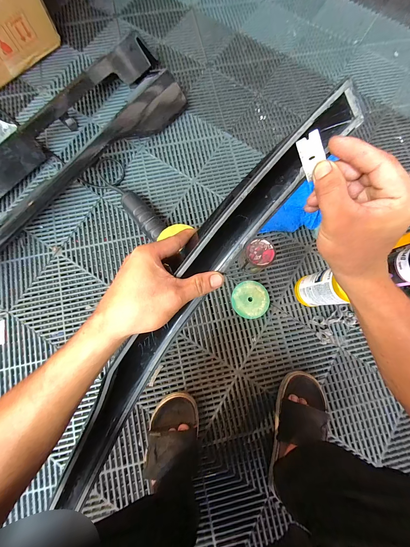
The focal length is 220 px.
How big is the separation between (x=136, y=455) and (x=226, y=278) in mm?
487

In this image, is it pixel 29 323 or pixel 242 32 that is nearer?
pixel 29 323

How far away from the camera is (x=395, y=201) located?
0.18 metres

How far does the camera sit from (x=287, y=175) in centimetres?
22.6

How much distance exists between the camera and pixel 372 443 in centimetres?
54.4

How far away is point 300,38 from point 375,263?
103.1 cm

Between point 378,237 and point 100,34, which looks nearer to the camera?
point 378,237

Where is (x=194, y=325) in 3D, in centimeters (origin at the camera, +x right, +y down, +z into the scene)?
(-2.9, 13.8, 59.1)

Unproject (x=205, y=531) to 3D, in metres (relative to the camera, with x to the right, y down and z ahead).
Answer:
(0.001, 0.583, 0.499)

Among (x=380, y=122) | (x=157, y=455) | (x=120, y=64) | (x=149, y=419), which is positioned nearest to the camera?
(x=157, y=455)

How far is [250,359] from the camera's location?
57.9 cm

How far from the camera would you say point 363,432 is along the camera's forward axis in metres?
0.55

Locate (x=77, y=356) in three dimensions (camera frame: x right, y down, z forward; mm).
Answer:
(-114, 74, 197)

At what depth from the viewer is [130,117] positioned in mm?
665

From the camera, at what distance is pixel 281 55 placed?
0.77 metres

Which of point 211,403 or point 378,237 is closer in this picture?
point 378,237

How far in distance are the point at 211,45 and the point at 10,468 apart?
3.757ft

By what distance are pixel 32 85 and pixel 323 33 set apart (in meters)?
1.03

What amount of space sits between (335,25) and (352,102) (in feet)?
3.37

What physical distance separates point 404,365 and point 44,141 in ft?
3.18

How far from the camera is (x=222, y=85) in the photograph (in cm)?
74.4

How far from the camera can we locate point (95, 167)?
2.202 feet

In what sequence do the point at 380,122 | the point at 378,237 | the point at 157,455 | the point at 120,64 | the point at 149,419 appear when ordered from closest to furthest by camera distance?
the point at 378,237, the point at 157,455, the point at 149,419, the point at 120,64, the point at 380,122
